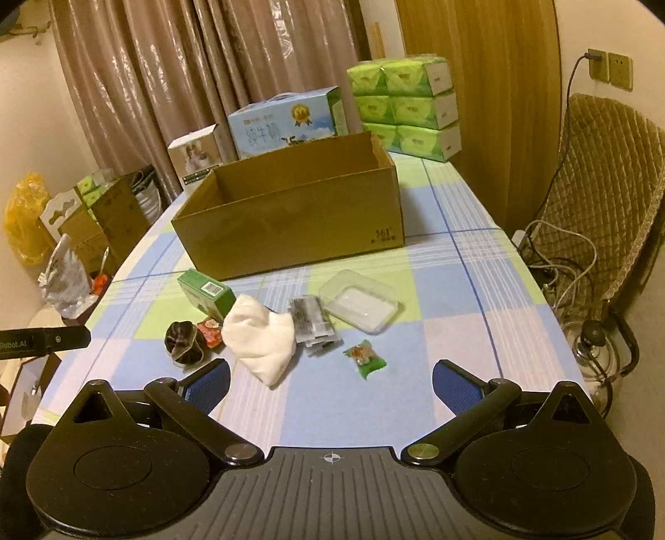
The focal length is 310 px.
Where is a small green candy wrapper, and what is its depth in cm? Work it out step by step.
Position in the image: (368, 362)
Edges: (355, 346), (375, 370)
Apparent span = sqrt((375 - 355)**2 + (370 - 346)**2) = 31 px
Real span ~ 3.4 cm
Depth = focal length * real span / apparent span = 310 * 3.4 / 31 = 34.0 cm
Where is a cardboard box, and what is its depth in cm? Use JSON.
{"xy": [315, 201], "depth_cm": 40.7}
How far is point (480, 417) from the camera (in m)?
0.068
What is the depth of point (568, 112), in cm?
56.2
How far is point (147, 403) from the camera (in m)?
0.074
